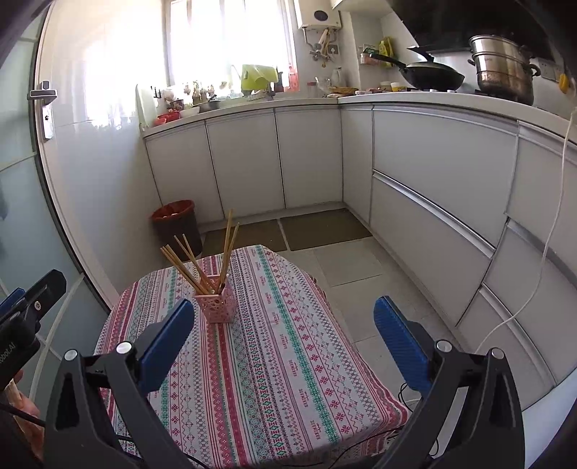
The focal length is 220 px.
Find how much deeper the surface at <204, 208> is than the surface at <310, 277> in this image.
0.71 m.
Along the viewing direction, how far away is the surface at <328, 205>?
1.49 m.
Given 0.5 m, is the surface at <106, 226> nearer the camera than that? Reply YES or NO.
NO.
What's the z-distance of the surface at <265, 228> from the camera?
1.41 m.
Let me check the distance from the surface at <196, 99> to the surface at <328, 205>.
1.35 m.
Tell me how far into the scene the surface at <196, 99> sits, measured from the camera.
1.43 m.
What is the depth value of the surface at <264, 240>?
1.31 m.
